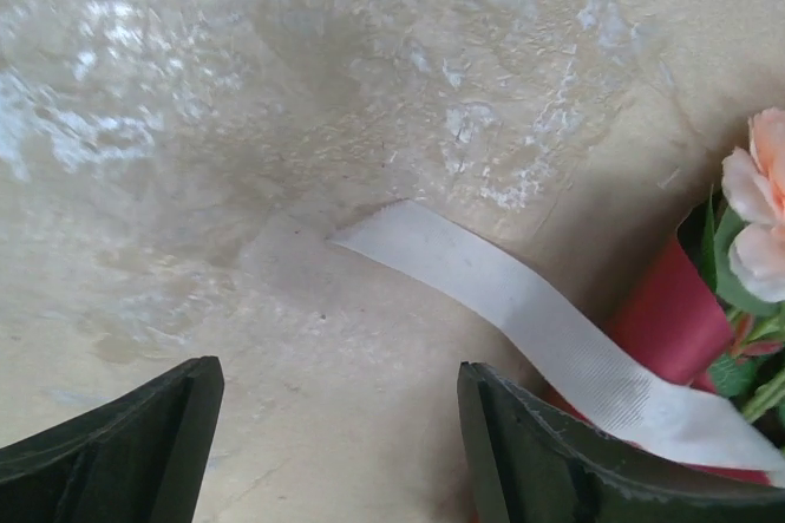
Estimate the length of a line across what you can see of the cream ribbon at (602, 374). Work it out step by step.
Actual span ≈ 15.6 cm
Edges: (370, 218), (744, 469)
Span in the image = √((744 − 370)² + (469 − 218)²) = 450 px
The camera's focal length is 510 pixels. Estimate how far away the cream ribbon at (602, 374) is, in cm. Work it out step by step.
Depth = focal length × actual span / span in the image = 510 × 15.6 / 450 = 17.7 cm
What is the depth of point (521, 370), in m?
0.221
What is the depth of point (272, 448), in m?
0.219
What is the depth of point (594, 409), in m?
0.164
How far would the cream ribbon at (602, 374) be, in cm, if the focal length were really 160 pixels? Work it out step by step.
Depth = focal length × actual span / span in the image = 160 × 15.6 / 450 = 5.5 cm
